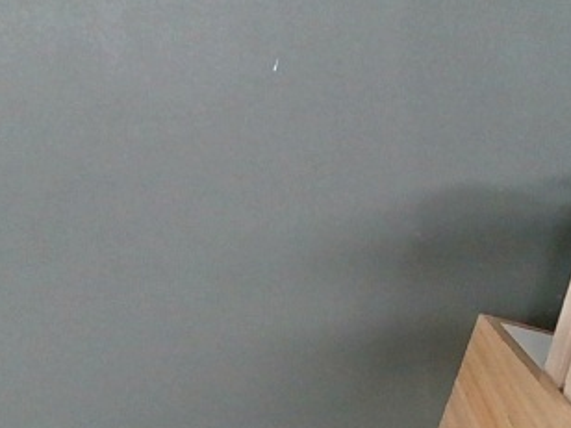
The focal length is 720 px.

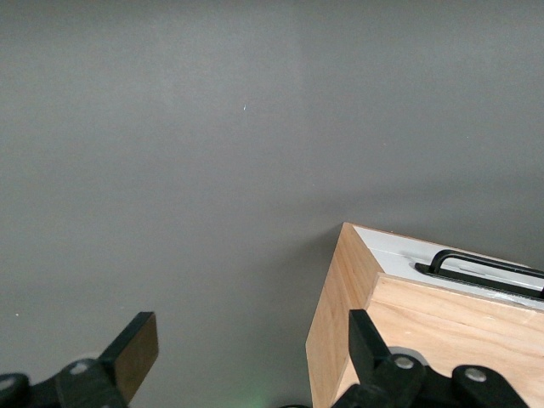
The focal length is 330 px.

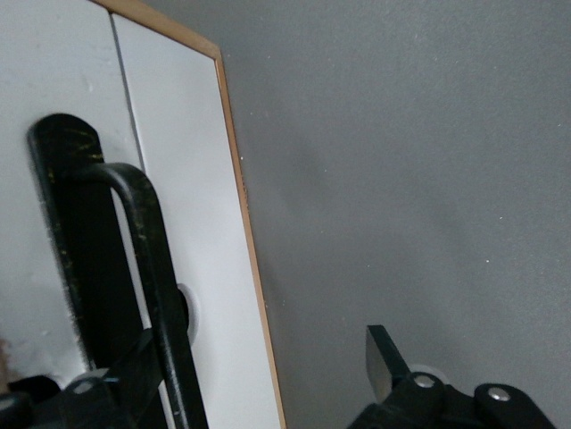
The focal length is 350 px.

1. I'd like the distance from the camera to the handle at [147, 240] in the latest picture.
0.126 m
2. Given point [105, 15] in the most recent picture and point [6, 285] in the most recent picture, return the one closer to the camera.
point [6, 285] in the most recent picture
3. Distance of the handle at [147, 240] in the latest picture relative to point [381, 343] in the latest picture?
0.096 m
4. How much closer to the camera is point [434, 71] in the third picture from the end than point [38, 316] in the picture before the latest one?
0.086 m
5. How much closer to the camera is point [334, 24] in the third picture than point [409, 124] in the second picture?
0.285 m
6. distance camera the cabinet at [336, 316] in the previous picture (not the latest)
0.487 m
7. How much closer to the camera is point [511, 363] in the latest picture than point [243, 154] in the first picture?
0.303 m
